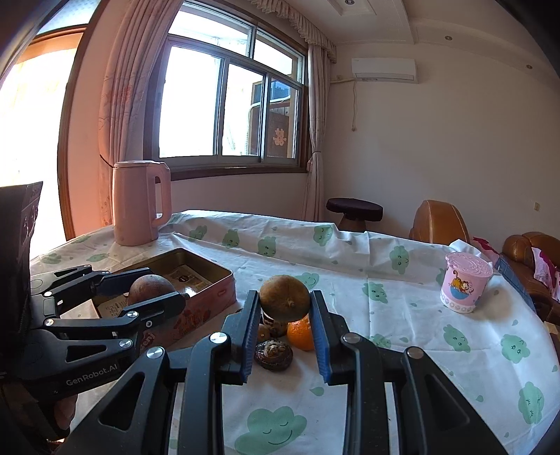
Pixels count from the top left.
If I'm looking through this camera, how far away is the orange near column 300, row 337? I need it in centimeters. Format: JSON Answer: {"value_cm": 22.0}
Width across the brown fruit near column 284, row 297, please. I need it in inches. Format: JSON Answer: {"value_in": 1.0}
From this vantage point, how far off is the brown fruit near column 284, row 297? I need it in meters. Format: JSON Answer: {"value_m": 0.107}
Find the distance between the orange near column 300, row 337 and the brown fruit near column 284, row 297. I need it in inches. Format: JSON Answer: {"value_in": 5.4}
